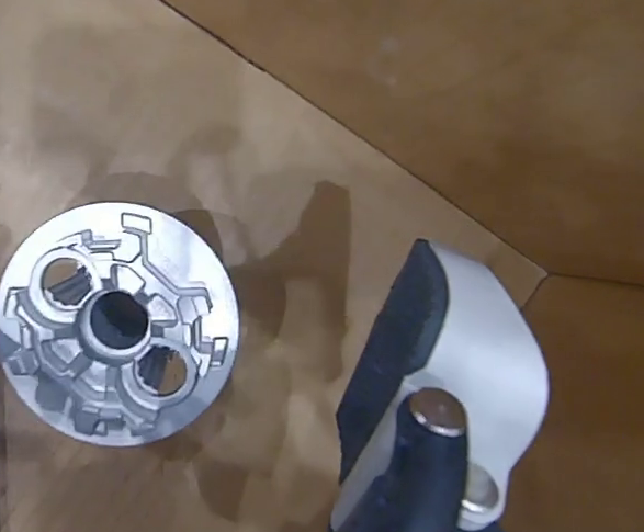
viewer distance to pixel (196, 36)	177 mm
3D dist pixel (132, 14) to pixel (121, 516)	181 mm
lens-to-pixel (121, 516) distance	190 mm
